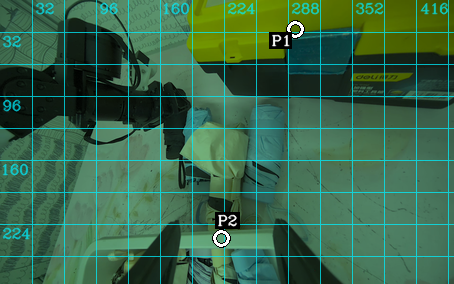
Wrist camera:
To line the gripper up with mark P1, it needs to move 3in right.
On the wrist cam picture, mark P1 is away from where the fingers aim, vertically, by 4in up.
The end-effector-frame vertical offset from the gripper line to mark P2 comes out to 2in down.
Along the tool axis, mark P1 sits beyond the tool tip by 5in.
